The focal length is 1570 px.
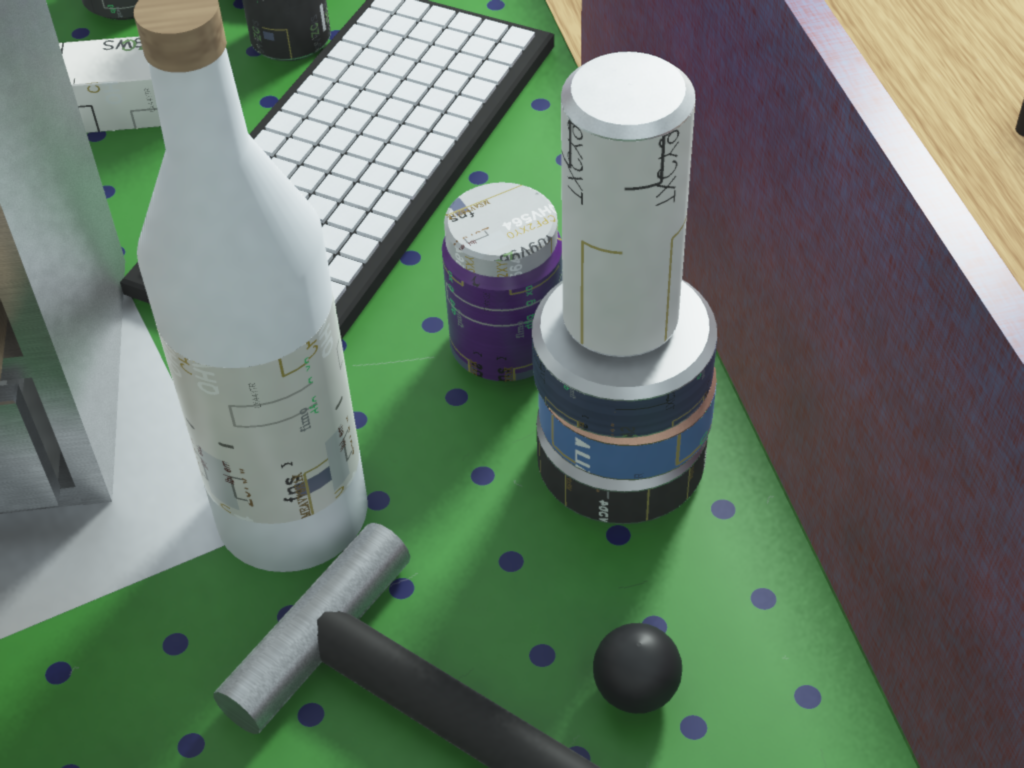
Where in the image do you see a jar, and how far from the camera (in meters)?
(498, 276), 0.774 meters

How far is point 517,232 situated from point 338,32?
0.309 metres

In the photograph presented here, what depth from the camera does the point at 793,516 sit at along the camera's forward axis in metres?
0.775

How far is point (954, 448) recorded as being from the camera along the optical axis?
762mm

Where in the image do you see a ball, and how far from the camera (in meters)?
(637, 668), 0.679 meters

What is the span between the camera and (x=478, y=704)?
684mm

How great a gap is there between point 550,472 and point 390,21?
38.5cm

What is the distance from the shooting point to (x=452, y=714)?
26.87 inches

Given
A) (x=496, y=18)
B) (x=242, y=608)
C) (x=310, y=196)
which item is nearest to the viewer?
(x=242, y=608)

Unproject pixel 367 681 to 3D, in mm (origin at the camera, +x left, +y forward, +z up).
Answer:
(65, 701, -133)

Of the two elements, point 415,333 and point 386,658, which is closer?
point 386,658

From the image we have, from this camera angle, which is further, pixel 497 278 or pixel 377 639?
pixel 497 278

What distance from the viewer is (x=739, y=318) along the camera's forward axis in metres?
1.052

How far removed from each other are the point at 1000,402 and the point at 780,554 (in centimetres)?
12.9

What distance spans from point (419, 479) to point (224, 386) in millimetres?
164

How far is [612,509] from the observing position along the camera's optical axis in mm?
761

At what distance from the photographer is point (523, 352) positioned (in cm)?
81.5

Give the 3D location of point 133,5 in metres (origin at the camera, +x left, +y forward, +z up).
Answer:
(0.251, 1.044, 0.251)

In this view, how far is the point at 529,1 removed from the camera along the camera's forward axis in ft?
3.468
